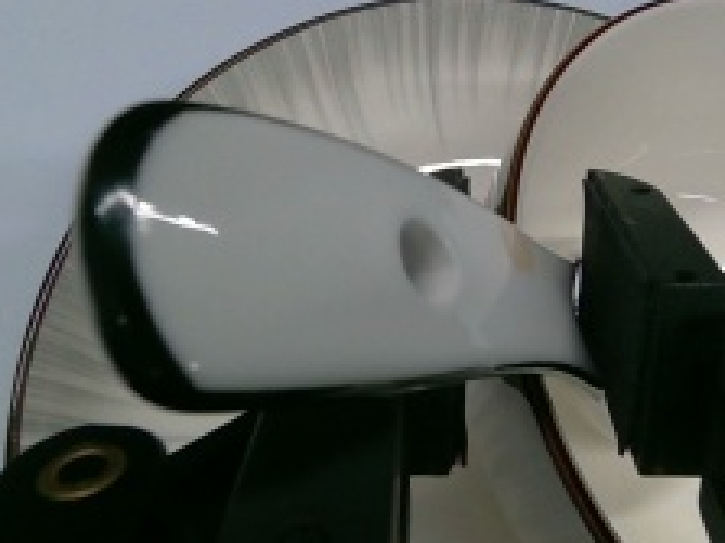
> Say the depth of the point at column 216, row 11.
7.6 inches
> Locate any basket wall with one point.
not in this picture
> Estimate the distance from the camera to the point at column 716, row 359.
2.8 inches
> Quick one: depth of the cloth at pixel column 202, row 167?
not visible
